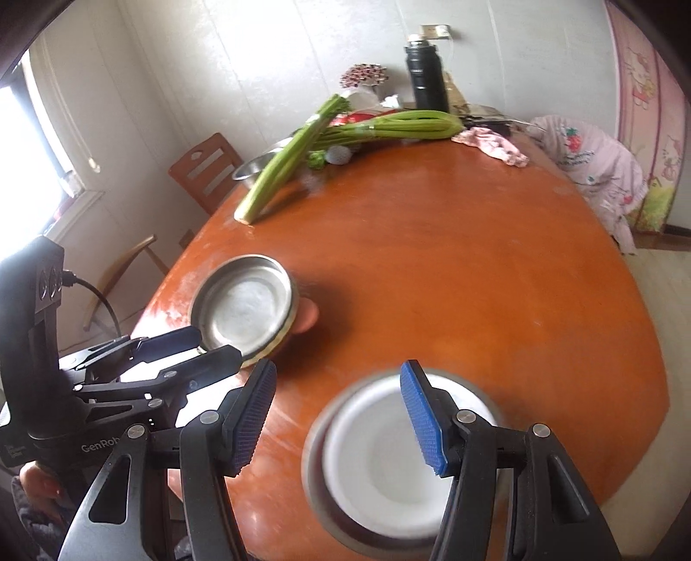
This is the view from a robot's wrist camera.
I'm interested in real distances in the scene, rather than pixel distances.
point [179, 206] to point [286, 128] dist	69.2 centimeters
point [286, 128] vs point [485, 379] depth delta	89.5 centimeters
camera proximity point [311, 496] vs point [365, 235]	point [311, 496]
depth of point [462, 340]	23.7 centimeters
